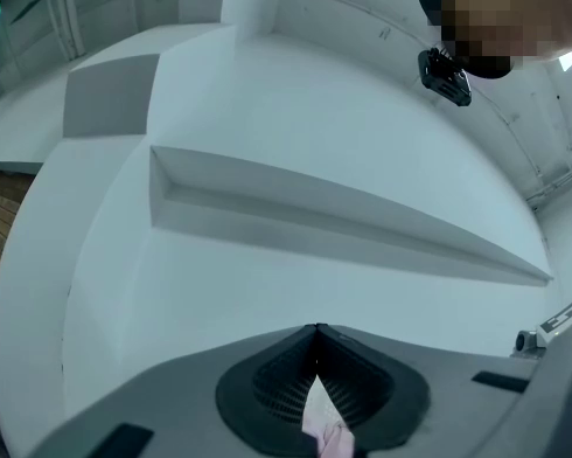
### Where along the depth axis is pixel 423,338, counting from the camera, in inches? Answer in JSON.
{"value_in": 17.3}

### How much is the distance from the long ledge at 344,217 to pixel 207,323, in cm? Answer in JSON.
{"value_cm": 50.4}

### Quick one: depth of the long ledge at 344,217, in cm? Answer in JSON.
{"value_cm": 56.3}

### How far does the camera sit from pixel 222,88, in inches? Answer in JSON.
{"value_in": 20.1}

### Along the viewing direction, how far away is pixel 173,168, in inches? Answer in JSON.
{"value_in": 17.7}

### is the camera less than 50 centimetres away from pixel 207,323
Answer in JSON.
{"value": true}

